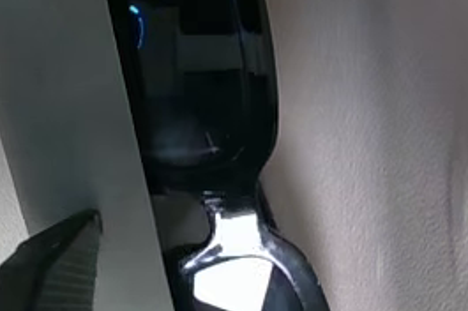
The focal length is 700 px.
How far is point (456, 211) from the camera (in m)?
0.144
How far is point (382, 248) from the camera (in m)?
0.176
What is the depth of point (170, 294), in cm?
14.1
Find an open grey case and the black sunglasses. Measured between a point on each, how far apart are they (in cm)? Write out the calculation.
Open grey case: at (396, 85), depth ≈ 15.4 cm
Black sunglasses: at (221, 209), depth ≈ 13.8 cm
Gap across the image ≈ 4.7 cm
Depth gap = 15.4 - 13.8 = 1.6 cm
Distance = √(gap across the image² + depth gap²) = √(4.7² + 1.6²) = 5.0 cm
